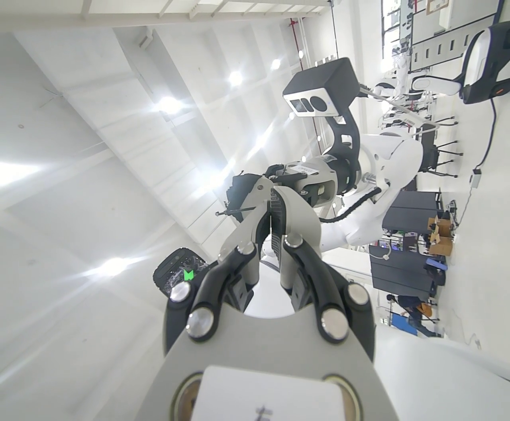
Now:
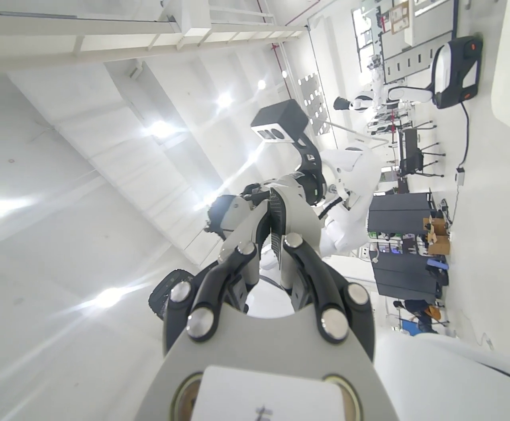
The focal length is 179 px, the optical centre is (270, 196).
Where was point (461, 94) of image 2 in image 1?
[493, 88]
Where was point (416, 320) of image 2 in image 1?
[406, 315]
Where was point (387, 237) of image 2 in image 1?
[389, 234]
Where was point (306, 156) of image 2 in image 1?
[340, 137]
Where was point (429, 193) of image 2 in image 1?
[439, 193]
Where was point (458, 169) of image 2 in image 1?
[474, 170]
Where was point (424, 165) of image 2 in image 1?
[438, 163]
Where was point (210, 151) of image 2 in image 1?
[218, 132]
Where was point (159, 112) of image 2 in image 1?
[168, 86]
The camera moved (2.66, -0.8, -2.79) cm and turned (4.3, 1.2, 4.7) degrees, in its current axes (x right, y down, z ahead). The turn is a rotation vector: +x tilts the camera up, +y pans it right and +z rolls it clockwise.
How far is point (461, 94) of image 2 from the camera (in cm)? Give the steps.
In image 1: (493, 88)
Lens distortion: small
Without the rotation = (493, 88) rotated by (-4.3, -1.2, -4.7) degrees = (466, 92)
Disparity in x = 466 - 461 = 5 px, too small to triangulate
Estimated depth ≈ 197.8 cm
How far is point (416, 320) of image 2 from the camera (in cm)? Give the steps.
In image 1: (406, 315)
Lens distortion: small
Without the rotation = (406, 315) rotated by (-4.3, -1.2, -4.7) degrees = (417, 321)
Disparity in x = 417 - 416 = 1 px, too small to triangulate
Estimated depth ≈ 456.0 cm
